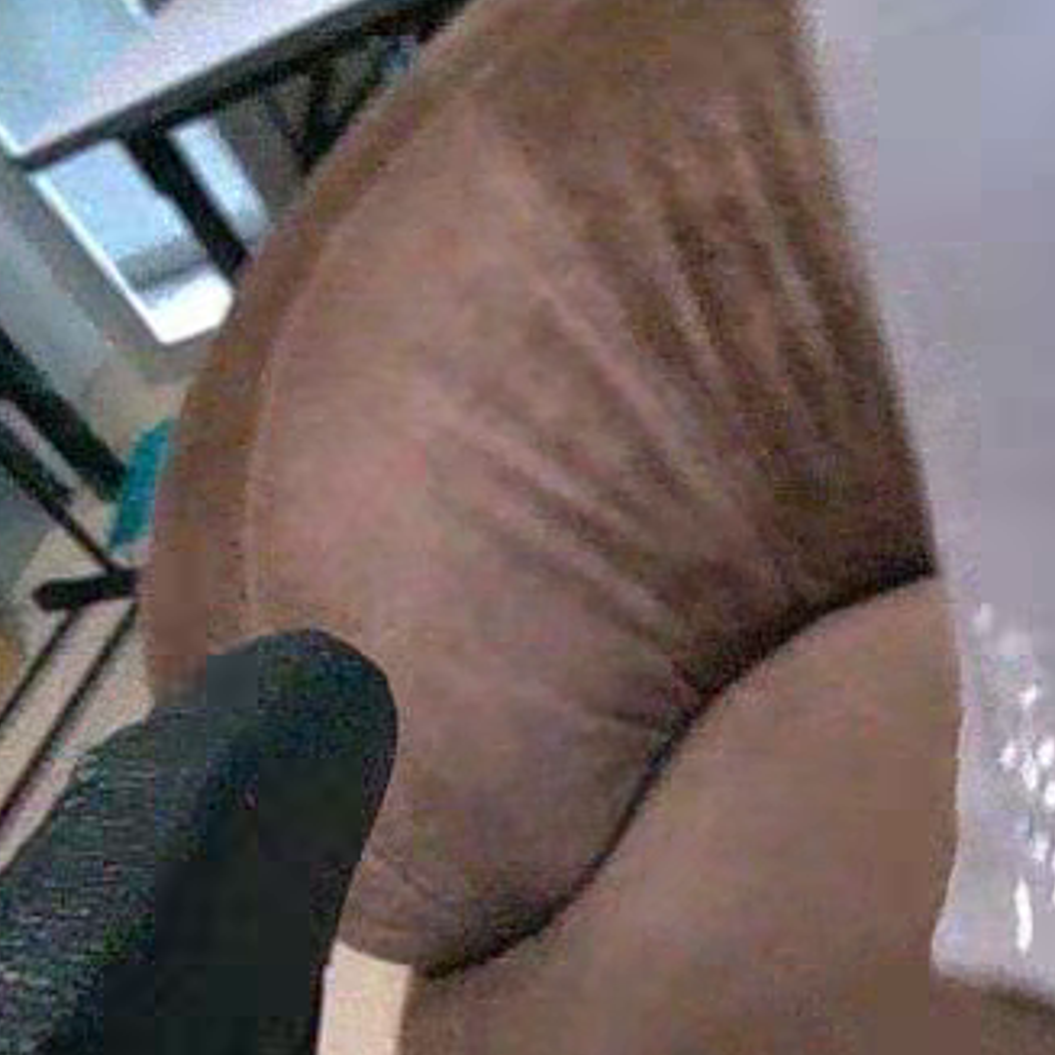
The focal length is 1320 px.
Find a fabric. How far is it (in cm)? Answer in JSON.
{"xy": [537, 427], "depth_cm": 66.9}
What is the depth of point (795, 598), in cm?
76.7
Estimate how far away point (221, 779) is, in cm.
7.2
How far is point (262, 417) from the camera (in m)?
0.63
